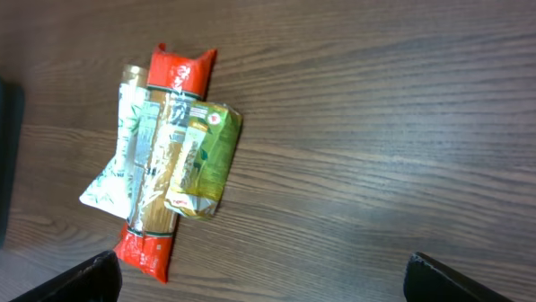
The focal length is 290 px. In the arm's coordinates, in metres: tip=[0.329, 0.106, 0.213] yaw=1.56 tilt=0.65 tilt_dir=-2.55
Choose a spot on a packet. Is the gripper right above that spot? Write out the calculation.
Packet: at (108, 193)
Going straight down, the gripper lands at: (348, 213)
Offset right in the image ≈ -0.325 m
Offset up in the image ≈ 0.014 m
Image right, in the arm's axes = (cos(yaw), sin(yaw)) = (cos(1.56), sin(1.56)) = (0.011, 1.000)
Image up, in the arm's axes = (-sin(yaw), cos(yaw)) = (-1.000, 0.011)
Move = offset right * image right + offset up * image up = -0.325 * (0.011, 1.000) + 0.014 * (-1.000, 0.011) = (-0.018, -0.325) m
New position = tip + move = (0.329, 0.106) + (-0.018, -0.325) = (0.311, -0.219) m
Length of the move = sqrt((-0.018)^2 + (-0.325)^2) = 0.325 m
Lined up (within 0.02 m)? 0.325 >= 0.02, so no
